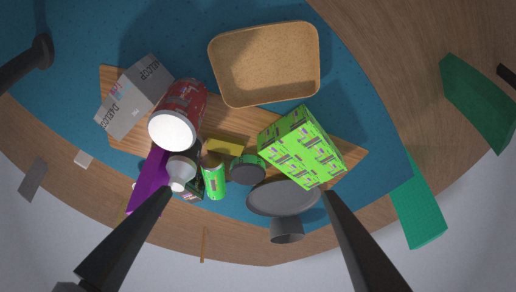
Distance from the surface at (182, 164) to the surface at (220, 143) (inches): 3.8 inches
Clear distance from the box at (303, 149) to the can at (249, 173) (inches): 1.5 inches
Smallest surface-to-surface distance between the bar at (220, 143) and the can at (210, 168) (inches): 0.6 inches
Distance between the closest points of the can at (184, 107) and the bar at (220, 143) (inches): 2.2 inches
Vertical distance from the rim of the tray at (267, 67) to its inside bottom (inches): 0.9 inches
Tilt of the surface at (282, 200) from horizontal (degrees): 0 deg
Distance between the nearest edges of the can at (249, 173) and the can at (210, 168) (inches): 0.5 inches
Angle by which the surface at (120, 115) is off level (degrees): 0 deg
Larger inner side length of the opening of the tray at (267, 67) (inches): 6.2 inches
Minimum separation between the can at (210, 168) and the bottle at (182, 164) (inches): 0.5 inches
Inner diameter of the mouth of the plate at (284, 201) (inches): 9.3 inches
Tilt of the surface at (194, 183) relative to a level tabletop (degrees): 90 deg
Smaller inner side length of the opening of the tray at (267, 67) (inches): 4.8 inches
